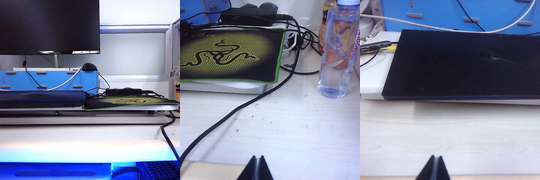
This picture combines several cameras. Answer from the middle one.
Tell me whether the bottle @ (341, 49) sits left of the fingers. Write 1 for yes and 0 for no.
0

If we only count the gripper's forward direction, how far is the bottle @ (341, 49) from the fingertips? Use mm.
212 mm more.

